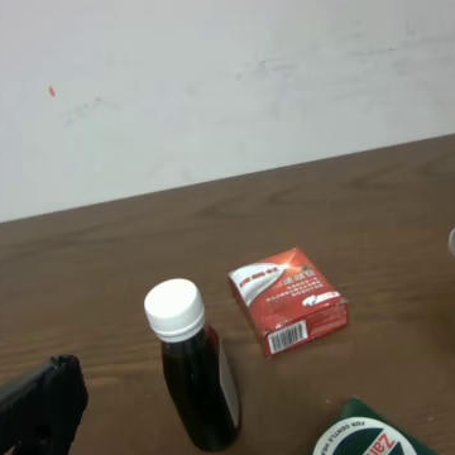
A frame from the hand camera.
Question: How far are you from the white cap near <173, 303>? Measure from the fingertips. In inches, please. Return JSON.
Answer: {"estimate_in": 5.3}

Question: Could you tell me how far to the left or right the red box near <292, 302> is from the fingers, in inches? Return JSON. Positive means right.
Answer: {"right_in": 0.7}

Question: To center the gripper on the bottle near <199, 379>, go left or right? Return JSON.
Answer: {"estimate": "left"}

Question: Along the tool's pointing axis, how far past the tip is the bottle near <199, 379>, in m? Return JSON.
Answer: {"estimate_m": 0.099}

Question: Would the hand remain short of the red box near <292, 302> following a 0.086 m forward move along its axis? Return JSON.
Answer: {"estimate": true}

